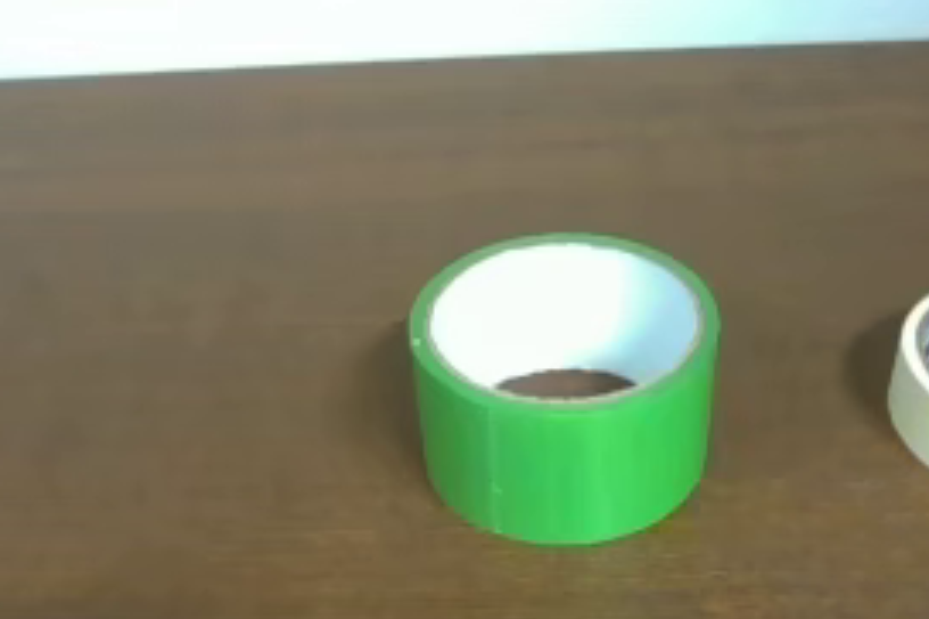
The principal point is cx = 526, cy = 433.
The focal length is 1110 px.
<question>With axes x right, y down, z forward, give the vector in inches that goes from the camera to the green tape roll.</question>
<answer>(0.3, 0.4, 11.9)</answer>
